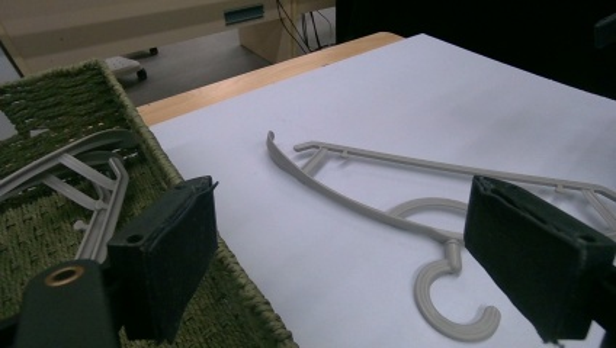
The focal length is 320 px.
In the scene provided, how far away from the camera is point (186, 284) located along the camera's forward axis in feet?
0.254

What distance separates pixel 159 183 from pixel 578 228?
33.0 cm

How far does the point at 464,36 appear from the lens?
1053 mm

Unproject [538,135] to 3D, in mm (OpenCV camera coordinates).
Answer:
(308, -50, 415)

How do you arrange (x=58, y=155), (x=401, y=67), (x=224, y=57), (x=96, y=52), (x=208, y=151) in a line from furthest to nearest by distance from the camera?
(x=224, y=57) > (x=96, y=52) > (x=401, y=67) > (x=208, y=151) > (x=58, y=155)

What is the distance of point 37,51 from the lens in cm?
107.1

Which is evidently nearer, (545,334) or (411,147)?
(545,334)

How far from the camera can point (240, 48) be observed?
80.25 inches

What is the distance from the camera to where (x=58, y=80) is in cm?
27.0

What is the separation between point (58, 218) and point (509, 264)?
13.73 inches

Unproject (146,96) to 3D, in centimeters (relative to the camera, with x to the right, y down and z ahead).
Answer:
(-80.9, -38.6, 157.0)

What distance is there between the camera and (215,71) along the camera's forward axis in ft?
5.862

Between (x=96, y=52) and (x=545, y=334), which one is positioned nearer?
(x=545, y=334)

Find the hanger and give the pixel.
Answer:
(407, 210)

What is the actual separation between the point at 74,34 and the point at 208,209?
4.584 ft

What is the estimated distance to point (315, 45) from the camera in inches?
75.45

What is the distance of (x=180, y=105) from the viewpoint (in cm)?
47.7

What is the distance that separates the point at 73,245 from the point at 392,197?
297mm
